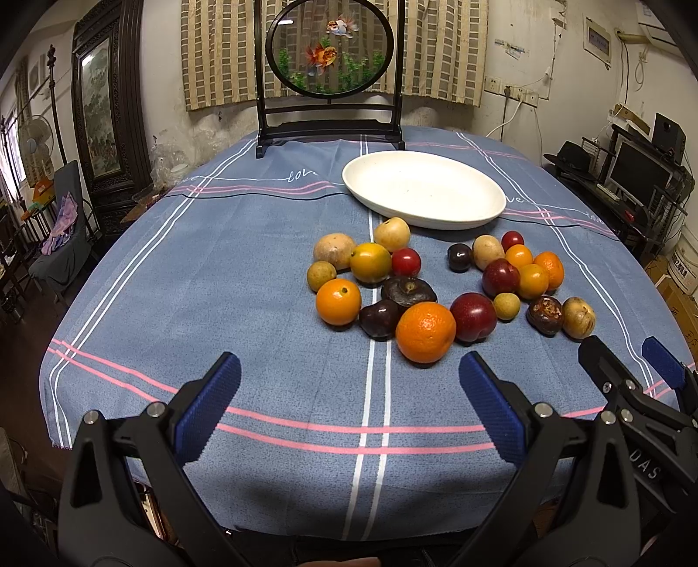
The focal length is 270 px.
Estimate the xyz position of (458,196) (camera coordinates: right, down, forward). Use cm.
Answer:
(17.8, -12.9, 39.7)

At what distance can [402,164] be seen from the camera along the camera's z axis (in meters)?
0.463

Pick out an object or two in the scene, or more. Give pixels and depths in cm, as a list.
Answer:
- red plum (473, 316): 19.0 cm
- big orange (425, 333): 17.2 cm
- fruits (412, 292): 22.2 cm
- counter (196, 271): 27.0 cm

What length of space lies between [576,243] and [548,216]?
0.072 m

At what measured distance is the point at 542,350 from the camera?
19.2 cm

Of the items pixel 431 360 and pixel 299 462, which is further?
pixel 431 360

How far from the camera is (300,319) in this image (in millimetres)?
224

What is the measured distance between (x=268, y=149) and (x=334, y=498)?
2.228 feet

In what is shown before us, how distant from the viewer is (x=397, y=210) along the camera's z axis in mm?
301

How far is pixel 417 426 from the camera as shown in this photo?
0.147 m

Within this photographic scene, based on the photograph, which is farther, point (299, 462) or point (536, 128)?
point (536, 128)

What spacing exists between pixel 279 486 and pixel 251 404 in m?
0.061

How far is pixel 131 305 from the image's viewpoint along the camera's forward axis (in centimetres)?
22.4

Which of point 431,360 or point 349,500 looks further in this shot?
point 431,360

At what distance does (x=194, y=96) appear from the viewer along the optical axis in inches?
37.81

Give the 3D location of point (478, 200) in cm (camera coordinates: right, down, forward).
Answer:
(21.1, -12.4, 38.9)

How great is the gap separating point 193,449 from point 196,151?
160.0cm

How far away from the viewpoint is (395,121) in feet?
1.930
